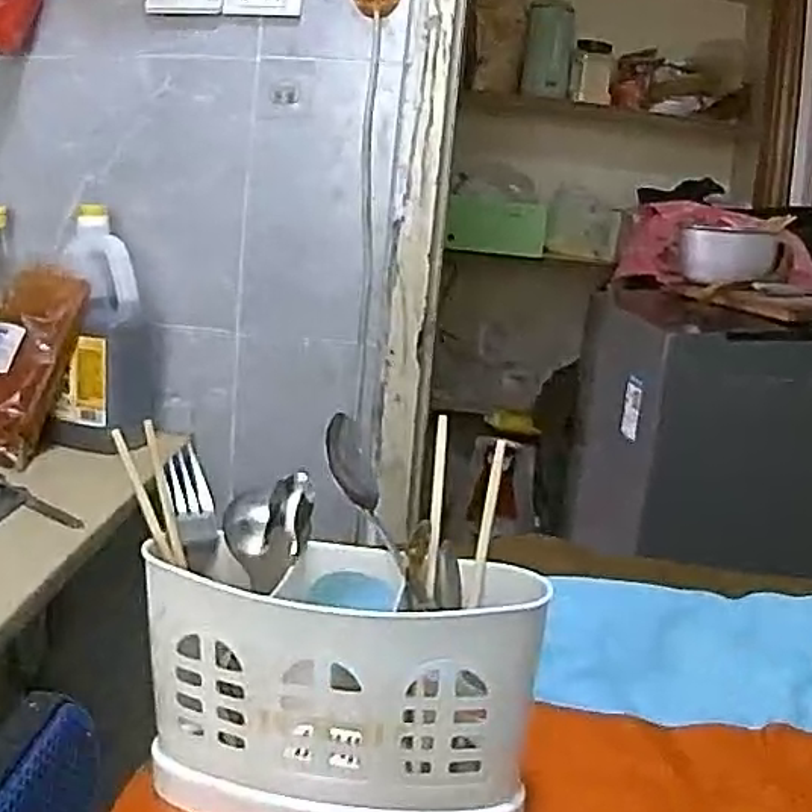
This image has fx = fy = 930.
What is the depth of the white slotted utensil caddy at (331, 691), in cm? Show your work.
Physical span ≈ 17.6 cm
Opposite edges: (153, 671), (529, 714)
Span in pixels = √((529 - 153)² + (714 - 671)²) = 378 px
Depth = focal length × physical span / span in pixels = 930 × 17.6 / 378 = 43.3 cm
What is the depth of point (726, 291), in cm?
157.2
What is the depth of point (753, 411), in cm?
138.0
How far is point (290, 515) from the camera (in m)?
0.45
